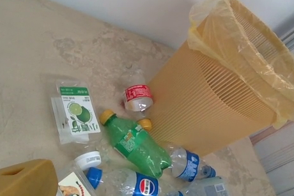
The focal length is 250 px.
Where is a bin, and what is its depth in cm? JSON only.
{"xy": [210, 98], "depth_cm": 44.8}
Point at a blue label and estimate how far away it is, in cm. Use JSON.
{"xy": [141, 188], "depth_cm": 39.4}
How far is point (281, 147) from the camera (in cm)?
85.1
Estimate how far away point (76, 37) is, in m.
0.586
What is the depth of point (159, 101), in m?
0.541
